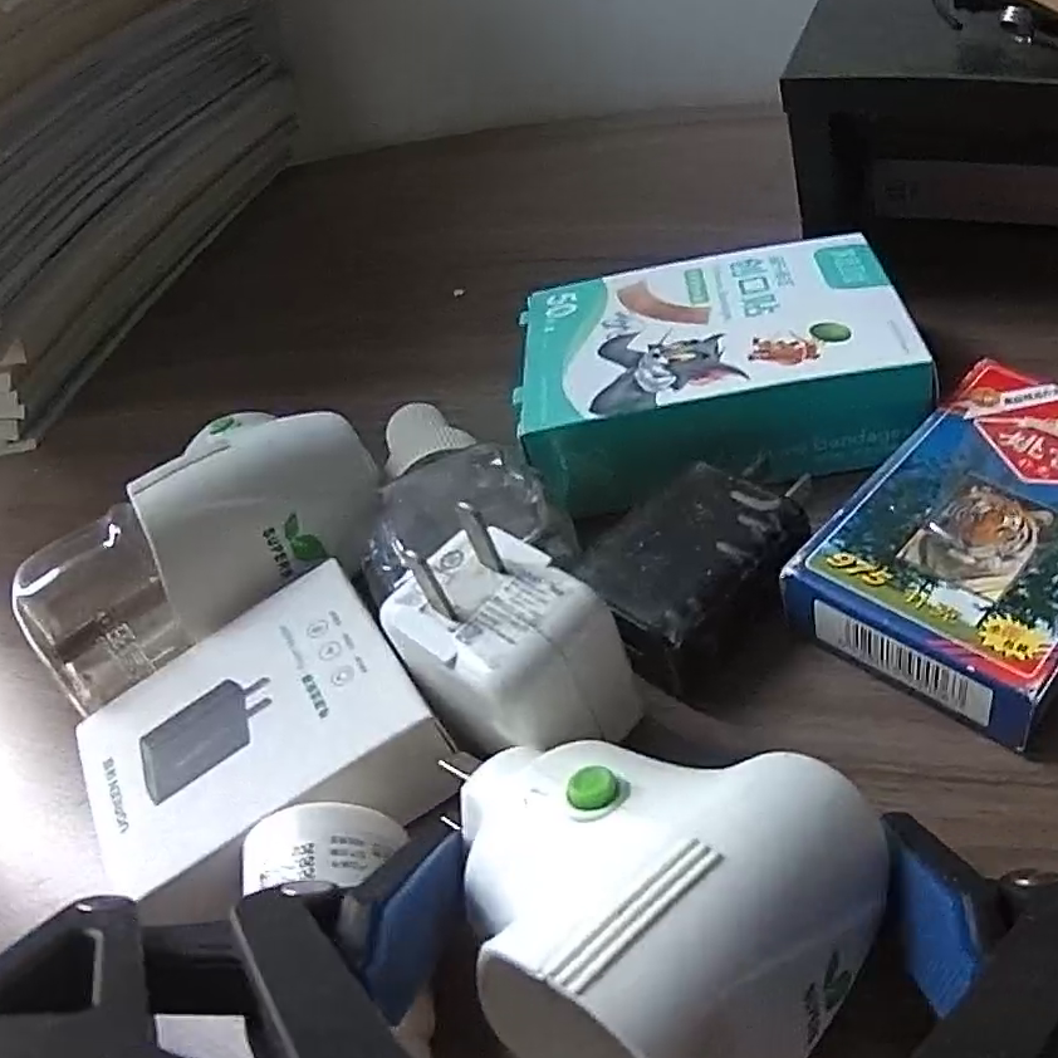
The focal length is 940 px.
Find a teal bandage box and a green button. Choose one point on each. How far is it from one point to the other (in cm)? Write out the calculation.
Teal bandage box: at (784, 361), depth ≈ 21.3 cm
Green button: at (596, 787), depth ≈ 12.3 cm
Offset across the image ≈ 9.0 cm
Depth offset = 21.3 − 12.3 = 9.0 cm
Distance = √(offset across the image² + depth offset²) = √(9.0² + 9.0²) = 12.7 cm
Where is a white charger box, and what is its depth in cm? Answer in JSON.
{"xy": [295, 701], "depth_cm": 17.7}
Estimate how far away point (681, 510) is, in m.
0.200
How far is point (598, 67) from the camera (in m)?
0.440
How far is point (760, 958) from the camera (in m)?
0.106
